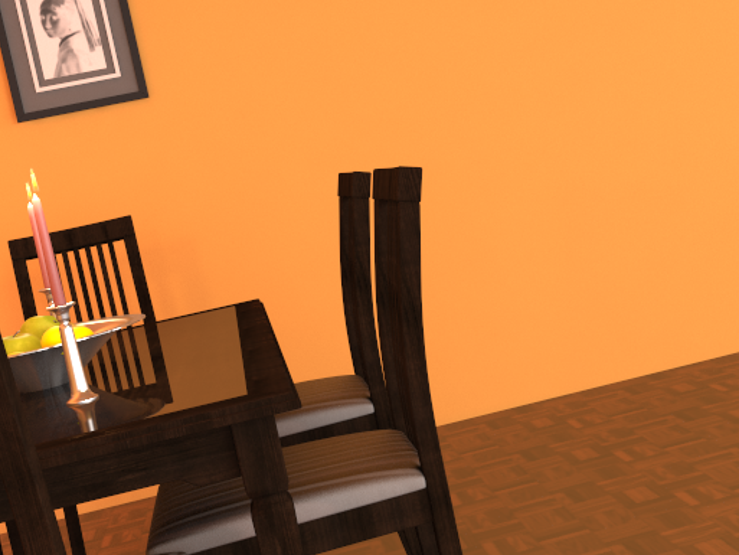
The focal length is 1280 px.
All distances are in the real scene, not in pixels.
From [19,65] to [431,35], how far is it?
116cm

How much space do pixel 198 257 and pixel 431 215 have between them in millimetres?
683

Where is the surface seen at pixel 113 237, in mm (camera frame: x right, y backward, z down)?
(-589, -2980, -94)

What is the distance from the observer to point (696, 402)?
338 cm

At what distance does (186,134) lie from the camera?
12.0ft

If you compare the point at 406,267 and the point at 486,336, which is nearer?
the point at 406,267

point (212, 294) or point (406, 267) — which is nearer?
point (406, 267)

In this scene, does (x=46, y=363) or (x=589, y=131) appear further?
(x=589, y=131)

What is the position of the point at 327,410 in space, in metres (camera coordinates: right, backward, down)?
(-0.07, -2.26, 0.23)

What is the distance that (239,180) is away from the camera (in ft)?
12.0

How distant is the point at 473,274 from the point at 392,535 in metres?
1.14

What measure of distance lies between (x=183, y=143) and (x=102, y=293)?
0.48 metres

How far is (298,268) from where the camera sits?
3.71 meters

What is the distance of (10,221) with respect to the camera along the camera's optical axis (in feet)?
11.8

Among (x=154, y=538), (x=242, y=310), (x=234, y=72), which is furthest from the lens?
(x=234, y=72)

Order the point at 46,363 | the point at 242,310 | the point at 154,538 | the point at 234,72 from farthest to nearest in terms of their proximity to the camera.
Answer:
the point at 234,72 > the point at 242,310 > the point at 46,363 > the point at 154,538

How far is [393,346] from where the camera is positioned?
75.4 inches

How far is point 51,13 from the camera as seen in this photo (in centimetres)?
356

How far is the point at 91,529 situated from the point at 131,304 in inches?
24.6

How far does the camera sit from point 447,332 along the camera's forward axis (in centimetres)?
377

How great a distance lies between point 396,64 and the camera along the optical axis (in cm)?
370

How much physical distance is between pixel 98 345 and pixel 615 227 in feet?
7.12

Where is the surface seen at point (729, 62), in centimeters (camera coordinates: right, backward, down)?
(109, -381, -65)
